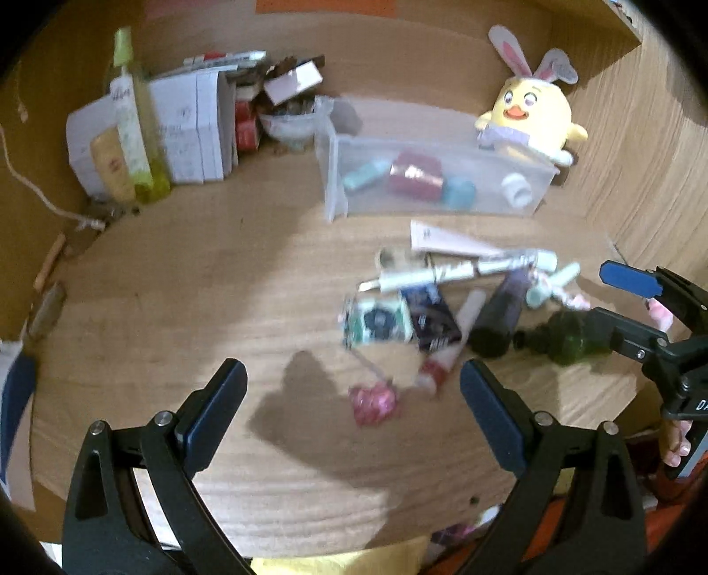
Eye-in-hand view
please estimate depth for pixel <419, 325>
Roughly is fine. Use a full sentence.
From the viewpoint of this photo, pixel <419, 325> is 6 in away.
I'm checking: pixel <434, 482> further than 7.2 in from the camera?
No
Work out how far pixel <463, 338> is from the camera's viewpoint. Roughly is fine. Use a full sentence.
The distance from the camera to pixel <463, 338> is 6 in.
